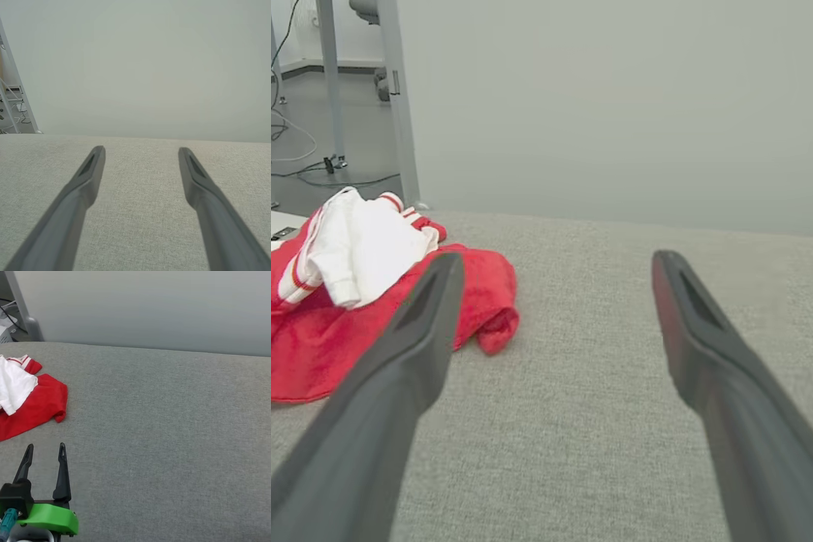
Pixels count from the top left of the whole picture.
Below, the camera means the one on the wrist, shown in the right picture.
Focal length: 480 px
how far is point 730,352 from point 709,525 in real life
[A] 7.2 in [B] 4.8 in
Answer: [A] 7.2 in
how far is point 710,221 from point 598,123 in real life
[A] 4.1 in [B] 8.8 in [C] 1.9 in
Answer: [B] 8.8 in
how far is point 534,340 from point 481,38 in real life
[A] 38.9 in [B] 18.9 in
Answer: [B] 18.9 in
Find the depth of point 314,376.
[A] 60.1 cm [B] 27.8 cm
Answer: [B] 27.8 cm
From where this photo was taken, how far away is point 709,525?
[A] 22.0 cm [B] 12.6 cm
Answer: [A] 22.0 cm
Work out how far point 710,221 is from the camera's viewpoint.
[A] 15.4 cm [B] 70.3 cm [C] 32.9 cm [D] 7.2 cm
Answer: [B] 70.3 cm
